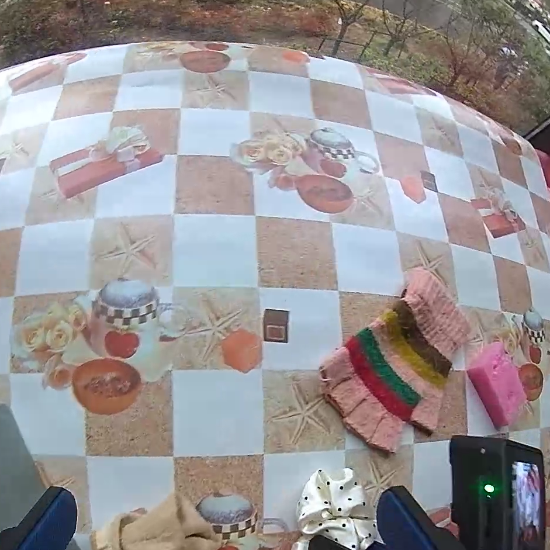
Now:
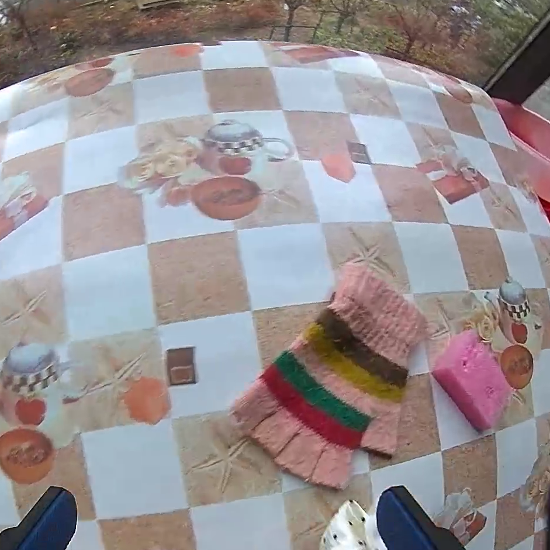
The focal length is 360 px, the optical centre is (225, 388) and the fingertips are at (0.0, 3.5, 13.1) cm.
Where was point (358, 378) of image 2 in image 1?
[415, 362]
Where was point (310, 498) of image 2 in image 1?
[365, 458]
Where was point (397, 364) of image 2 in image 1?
[445, 357]
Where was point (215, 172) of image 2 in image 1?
[316, 169]
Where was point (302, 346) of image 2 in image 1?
[379, 326]
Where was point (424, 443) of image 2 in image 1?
[455, 428]
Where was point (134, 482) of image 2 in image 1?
[217, 424]
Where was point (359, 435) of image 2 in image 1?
[411, 410]
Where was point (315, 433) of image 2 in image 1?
[379, 402]
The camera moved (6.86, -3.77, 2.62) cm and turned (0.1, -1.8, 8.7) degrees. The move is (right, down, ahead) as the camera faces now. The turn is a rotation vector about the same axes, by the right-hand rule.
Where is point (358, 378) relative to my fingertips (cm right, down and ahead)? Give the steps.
Same point in image 1: (415, 362)
Lens distortion: too large to triangulate
Depth ≈ 23.6 cm
Right of the camera ≈ 9.1 cm
Down from the camera ≈ -0.7 cm
Offset = (right, down, depth) - fingertips = (9.1, -0.7, 23.6) - (0.0, 3.5, 13.1) = (9.1, -4.2, 10.5) cm
Would the fingertips close on that exact spot? no
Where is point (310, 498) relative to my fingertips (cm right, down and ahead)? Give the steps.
Same point in image 1: (365, 458)
Lens distortion: too large to triangulate
Depth ≈ 23.9 cm
Right of the camera ≈ 5.9 cm
Down from the camera ≈ 7.7 cm
Offset = (right, down, depth) - fingertips = (5.9, 7.7, 23.9) - (0.0, 3.5, 13.1) = (5.9, 4.2, 10.8) cm
Would the fingertips close on that exact spot? no
